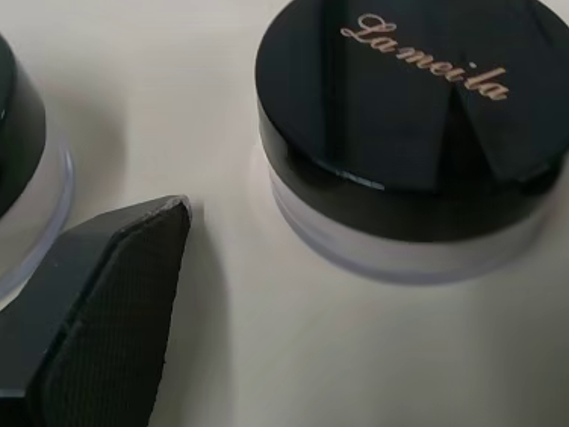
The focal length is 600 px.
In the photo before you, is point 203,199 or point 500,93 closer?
point 500,93

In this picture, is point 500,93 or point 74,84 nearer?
point 500,93

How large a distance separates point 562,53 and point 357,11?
1.27 inches

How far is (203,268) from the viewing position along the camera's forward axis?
0.100m

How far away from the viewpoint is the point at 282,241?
0.332ft

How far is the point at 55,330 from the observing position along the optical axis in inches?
2.50

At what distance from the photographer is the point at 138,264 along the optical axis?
0.083 metres

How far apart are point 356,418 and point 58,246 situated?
4.8 cm

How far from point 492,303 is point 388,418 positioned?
25mm

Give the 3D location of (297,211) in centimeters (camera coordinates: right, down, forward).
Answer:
(0.2, -0.1, 9.6)

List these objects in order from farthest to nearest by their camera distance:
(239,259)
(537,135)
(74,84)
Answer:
(74,84), (239,259), (537,135)

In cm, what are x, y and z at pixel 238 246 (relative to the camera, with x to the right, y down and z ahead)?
(-0.8, 0.5, 10.1)

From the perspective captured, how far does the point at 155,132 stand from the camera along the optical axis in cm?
11.6

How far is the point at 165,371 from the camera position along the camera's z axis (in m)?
0.093

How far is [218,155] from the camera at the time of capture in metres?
0.111

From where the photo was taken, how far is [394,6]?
0.092 metres

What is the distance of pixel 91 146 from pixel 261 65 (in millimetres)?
43

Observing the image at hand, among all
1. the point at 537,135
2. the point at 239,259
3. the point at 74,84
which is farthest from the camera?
the point at 74,84

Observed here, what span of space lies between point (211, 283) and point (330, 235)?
0.021m

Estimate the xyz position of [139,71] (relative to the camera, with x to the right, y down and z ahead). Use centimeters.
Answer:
(-3.0, -3.0, 12.6)

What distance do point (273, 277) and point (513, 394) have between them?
41mm

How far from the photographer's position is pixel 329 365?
0.092 metres

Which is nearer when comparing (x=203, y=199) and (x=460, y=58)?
(x=460, y=58)
